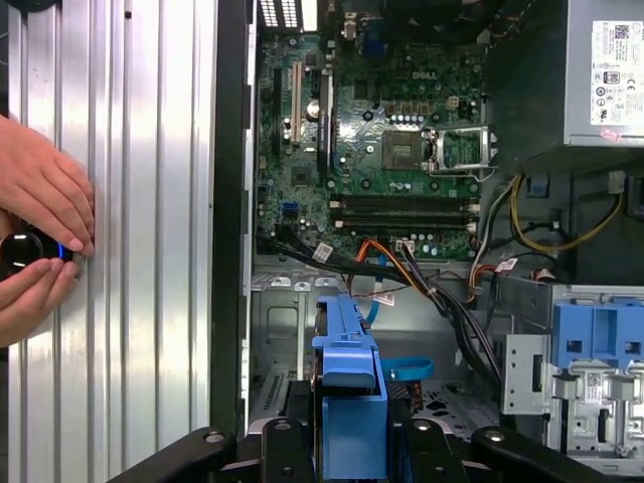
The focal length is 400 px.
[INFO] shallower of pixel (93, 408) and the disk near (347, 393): the disk near (347, 393)
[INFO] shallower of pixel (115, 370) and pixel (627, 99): pixel (627, 99)
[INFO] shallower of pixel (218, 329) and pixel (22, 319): pixel (218, 329)
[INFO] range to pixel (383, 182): 439 millimetres
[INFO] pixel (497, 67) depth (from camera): 413 millimetres
